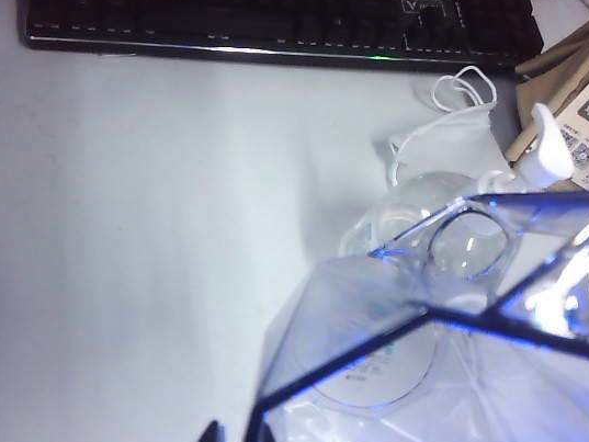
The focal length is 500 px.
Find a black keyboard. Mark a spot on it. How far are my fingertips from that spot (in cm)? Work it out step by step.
Where the fingertips would meet: pixel (238, 431), depth ≈ 9.5 cm
Black keyboard: pixel (366, 17), depth ≈ 41.5 cm
Forward = object depth − fingertip depth = 41.5 − 9.5 = 32.0 cm
Right of the fingertips ≈ 7.6 cm
Down from the fingertips ≈ -21.6 cm
Total distance = √(forward² + right² + down²) = √(32.0² + 7.6² + (-21.6)²) = 39.3 cm
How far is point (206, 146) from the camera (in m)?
0.369
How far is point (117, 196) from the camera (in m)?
0.335
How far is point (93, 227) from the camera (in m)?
0.322
